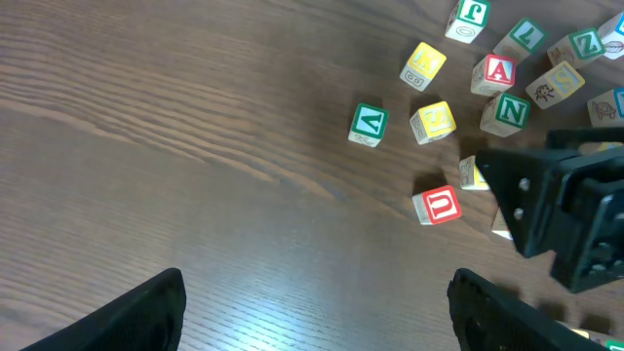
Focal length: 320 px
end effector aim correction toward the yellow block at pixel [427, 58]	Right by 11.2 centimeters, up by 3.9 centimeters
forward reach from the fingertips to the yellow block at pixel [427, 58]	26.0 centimeters
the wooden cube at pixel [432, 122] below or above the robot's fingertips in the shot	Above
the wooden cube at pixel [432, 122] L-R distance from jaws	Right by 11.3 centimeters
